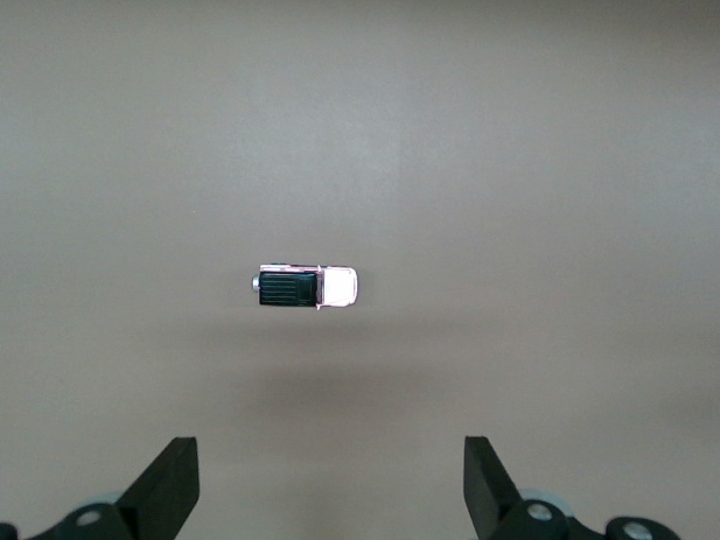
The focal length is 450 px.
the pink jeep toy at 307,287 distance from the spot at 121,306 (metres) ... 0.26
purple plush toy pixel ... Purple plush toy not found
spatial distance the spot at 223,498 to the spot at 675,297 (metres) ... 0.70
the spot at 449,134 camera depth (metres) ... 0.59
